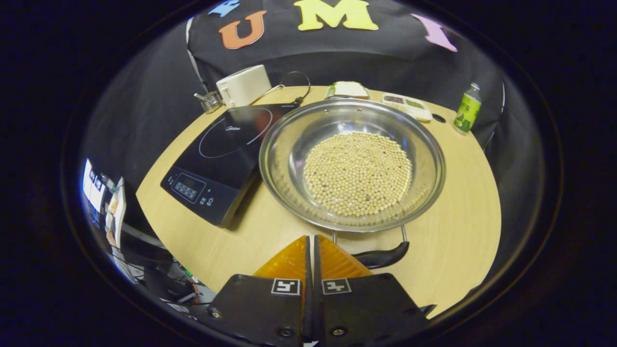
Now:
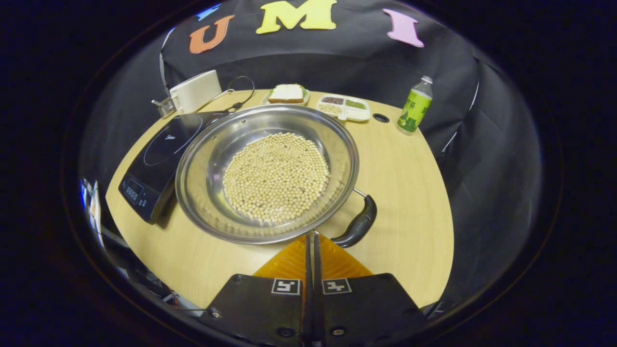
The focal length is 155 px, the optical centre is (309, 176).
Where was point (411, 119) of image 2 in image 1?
[467, 120]
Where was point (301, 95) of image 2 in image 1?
[364, 93]
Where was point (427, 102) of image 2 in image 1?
[478, 106]
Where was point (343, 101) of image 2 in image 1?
[403, 100]
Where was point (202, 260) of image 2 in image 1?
hidden
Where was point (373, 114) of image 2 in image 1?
[432, 115]
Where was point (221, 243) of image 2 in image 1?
hidden
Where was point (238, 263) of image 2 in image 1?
hidden
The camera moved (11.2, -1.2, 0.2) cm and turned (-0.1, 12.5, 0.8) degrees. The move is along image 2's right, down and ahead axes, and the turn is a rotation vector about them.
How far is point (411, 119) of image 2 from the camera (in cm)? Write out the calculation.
Match in image 1: (467, 120)
Lens distortion: too large to triangulate
Estimated depth ≈ 32.2 cm
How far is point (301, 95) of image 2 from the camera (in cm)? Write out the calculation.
Match in image 1: (364, 93)
Lens distortion: too large to triangulate
Estimated depth ≈ 43.6 cm
